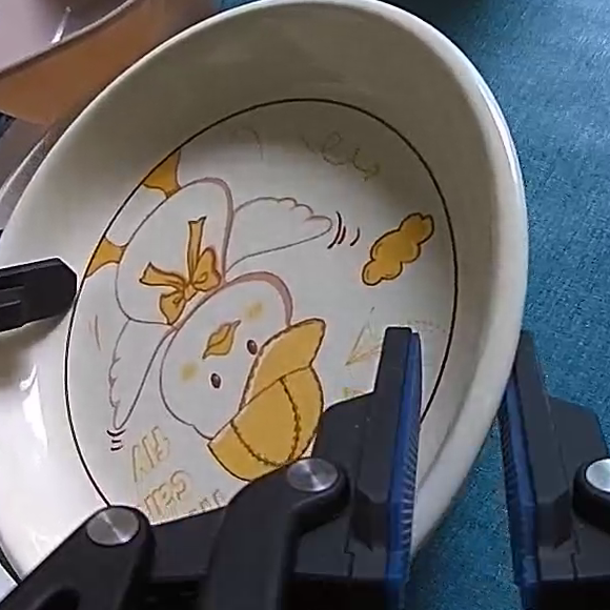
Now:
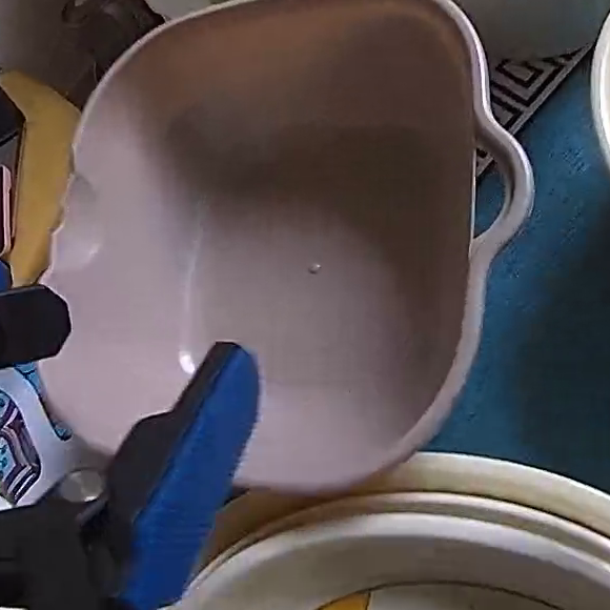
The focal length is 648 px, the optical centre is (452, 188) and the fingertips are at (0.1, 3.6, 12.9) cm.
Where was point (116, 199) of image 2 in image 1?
[7, 0]
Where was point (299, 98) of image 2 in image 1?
out of view
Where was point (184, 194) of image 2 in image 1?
[55, 7]
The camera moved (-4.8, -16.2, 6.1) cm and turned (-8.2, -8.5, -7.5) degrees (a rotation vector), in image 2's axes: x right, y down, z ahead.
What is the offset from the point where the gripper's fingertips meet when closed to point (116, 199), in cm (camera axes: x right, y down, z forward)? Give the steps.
Same point in image 1: (7, 0)
Lens distortion: too large to triangulate
Estimated depth ≈ 21.1 cm
Right of the camera ≈ -12.1 cm
Down from the camera ≈ 0.4 cm
Offset = (right, down, depth) − fingertips = (-12.1, 0.4, 21.1) − (0.1, 3.6, 12.9) = (-12.2, -3.2, 8.2) cm
Is that point where the fingertips would close? no
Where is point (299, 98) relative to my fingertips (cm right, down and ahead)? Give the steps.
Same point in image 1: out of view, so can't triangulate
Estimated depth ≈ 22.3 cm
Right of the camera ≈ -5.4 cm
Down from the camera ≈ -3.2 cm
Offset = (right, down, depth) − fingertips = (-5.4, -3.2, 22.3) − (0.1, 3.6, 12.9) = (-5.5, -6.8, 9.4) cm
Is that point where the fingertips would close? no
